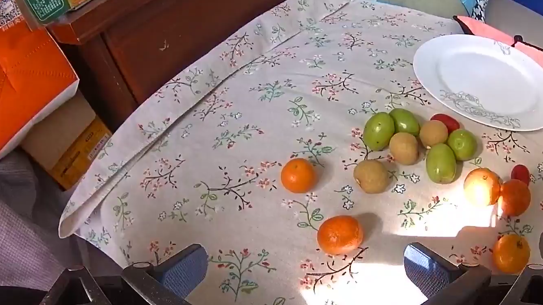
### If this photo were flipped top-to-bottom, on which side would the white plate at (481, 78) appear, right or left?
right

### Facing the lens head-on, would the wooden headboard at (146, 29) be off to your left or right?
right

